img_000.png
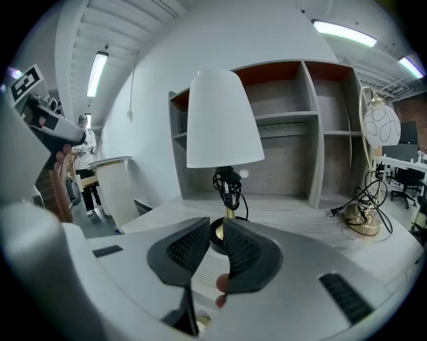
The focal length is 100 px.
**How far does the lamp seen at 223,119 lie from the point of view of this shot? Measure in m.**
0.138 meters.

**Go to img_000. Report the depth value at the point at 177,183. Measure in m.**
0.763 meters.

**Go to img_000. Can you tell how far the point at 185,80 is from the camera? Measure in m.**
0.553 meters.

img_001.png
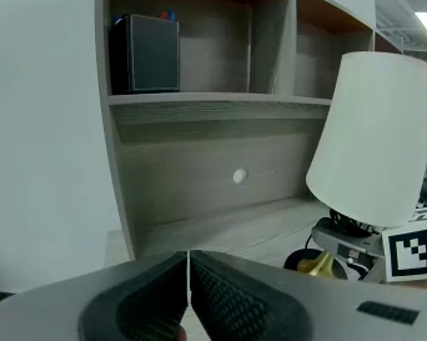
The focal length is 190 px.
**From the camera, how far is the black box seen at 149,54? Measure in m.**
0.238 meters.

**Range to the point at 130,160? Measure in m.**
0.393 meters.

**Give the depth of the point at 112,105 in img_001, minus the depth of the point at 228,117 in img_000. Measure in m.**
0.089 meters.

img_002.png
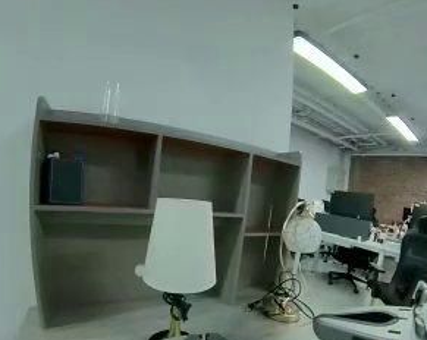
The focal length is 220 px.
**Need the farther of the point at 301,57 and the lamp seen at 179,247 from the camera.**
The point at 301,57.

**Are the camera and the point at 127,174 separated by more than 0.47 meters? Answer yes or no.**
Yes.

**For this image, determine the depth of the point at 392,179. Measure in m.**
4.841 meters.

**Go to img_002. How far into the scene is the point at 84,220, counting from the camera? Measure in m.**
0.599 meters.

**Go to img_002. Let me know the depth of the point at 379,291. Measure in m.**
1.543 meters.

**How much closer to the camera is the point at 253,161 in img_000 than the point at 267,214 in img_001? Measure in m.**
0.423 meters.

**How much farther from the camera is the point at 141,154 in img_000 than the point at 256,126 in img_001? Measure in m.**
0.478 meters.

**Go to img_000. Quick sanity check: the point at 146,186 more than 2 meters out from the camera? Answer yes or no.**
No.

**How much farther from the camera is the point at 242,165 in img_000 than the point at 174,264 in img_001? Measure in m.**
0.410 meters.

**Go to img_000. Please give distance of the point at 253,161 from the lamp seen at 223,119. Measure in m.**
0.074 meters.

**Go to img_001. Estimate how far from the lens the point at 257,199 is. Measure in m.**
0.605 meters.

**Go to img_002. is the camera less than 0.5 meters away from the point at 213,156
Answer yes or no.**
No.

